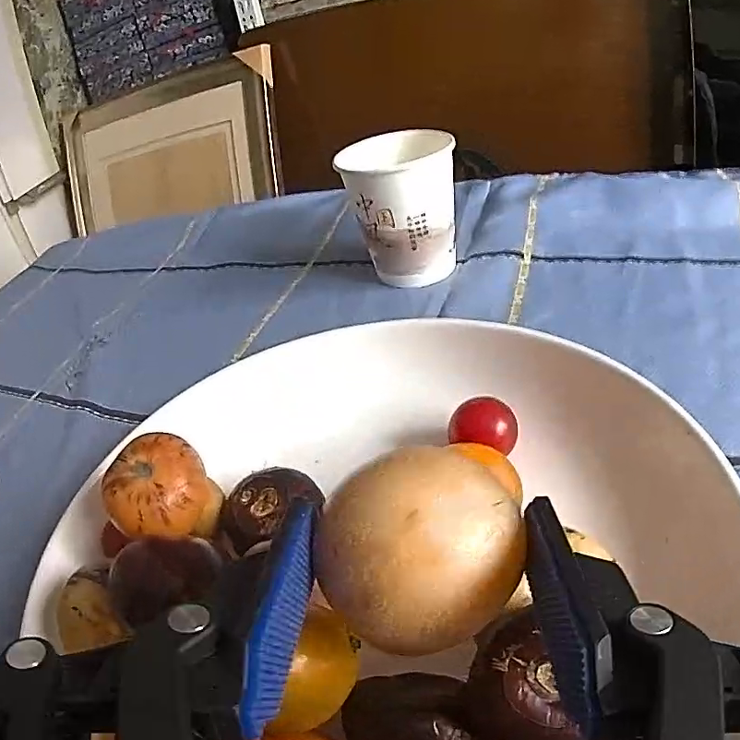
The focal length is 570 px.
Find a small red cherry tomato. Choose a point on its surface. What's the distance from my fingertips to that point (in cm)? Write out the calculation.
Where the fingertips would meet: at (426, 525), depth: about 12.9 cm
Small red cherry tomato: at (482, 420), depth: about 21.6 cm
Forward = object depth - fingertip depth = 21.6 - 12.9 = 8.7 cm
Right of the fingertips: about 2.2 cm
Down from the fingertips: about -1.7 cm
Total distance = sqrt(forward^2 + right^2 + down^2) = sqrt(8.7^2 + 2.2^2 + (-1.7)^2) = 9.1 cm
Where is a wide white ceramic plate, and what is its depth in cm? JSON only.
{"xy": [626, 465], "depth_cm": 20.1}
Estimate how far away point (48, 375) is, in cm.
35.8
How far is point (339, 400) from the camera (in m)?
0.256
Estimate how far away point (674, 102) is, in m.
0.952
